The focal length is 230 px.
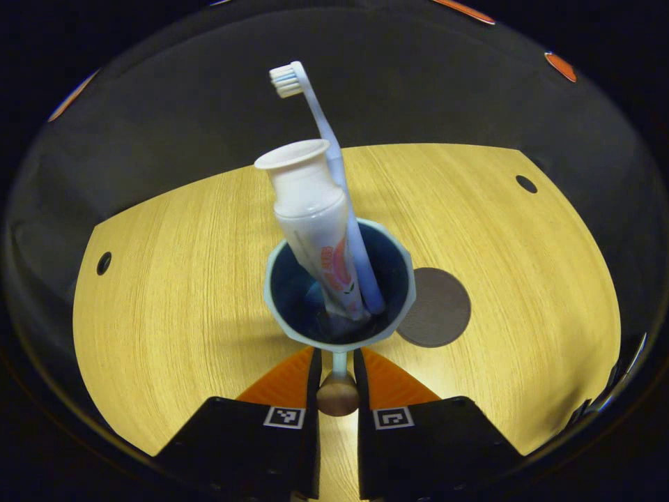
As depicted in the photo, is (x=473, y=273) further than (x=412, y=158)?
No

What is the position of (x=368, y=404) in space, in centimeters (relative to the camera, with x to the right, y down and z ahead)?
(1.4, 6.9, 6.8)

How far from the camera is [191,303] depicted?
251 millimetres

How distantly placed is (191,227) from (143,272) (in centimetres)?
13.2

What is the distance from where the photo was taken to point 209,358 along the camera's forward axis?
211mm

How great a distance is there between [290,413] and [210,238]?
0.310 metres

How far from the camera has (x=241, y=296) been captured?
25.2 centimetres

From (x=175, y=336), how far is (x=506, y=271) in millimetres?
471

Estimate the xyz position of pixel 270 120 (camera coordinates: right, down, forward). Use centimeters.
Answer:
(-10.5, -24.7, 30.0)

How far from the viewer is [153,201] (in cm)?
35.5

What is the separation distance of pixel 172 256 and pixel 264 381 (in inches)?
12.39

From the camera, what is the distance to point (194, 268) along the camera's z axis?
278mm

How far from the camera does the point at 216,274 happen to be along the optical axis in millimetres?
270

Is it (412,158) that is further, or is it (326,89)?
(412,158)

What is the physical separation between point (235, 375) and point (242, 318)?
8.0 cm

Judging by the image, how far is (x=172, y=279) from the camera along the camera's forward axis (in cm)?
27.2

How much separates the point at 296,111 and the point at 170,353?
45.5 centimetres

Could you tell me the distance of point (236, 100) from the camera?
244mm

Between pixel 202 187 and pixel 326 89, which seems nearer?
pixel 326 89

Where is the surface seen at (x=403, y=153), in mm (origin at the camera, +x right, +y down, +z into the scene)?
(126, -204, 362)

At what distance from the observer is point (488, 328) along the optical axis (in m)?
0.208
